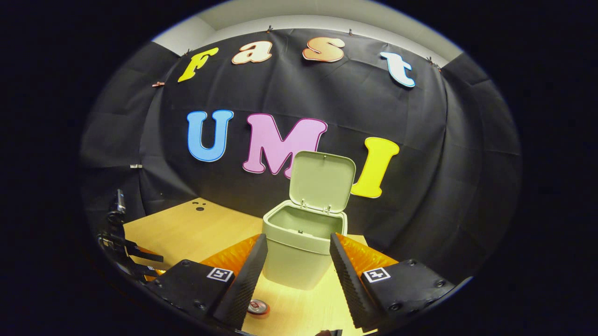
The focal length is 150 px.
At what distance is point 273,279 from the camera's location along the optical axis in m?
0.345

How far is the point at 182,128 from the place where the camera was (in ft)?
2.049

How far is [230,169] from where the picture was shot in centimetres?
70.4

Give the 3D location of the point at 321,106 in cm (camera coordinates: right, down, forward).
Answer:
(8.9, -30.9, 55.9)

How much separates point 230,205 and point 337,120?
0.767 m

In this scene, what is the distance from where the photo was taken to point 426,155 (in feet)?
1.721

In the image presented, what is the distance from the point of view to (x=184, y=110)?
592 mm

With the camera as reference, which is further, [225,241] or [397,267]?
[225,241]

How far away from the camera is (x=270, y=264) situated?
1.098ft

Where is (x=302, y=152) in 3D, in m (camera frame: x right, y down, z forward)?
(0.008, -0.068, 0.453)

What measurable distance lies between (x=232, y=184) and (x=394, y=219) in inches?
34.55

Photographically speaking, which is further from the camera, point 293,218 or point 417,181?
point 417,181

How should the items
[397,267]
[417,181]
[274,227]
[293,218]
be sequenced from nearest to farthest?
[397,267] < [274,227] < [293,218] < [417,181]

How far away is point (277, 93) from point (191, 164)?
646 mm

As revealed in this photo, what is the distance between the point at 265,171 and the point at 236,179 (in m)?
0.179

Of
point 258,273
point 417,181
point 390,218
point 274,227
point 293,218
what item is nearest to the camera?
point 258,273

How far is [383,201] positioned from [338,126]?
0.443 m

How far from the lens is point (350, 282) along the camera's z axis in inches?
2.59

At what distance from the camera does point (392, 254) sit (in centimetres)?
61.5

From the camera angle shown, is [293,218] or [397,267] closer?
[397,267]

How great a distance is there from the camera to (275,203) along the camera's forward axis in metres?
0.728

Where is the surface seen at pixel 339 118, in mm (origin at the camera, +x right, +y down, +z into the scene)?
(160, -249, 559)

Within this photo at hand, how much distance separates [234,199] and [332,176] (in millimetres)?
597
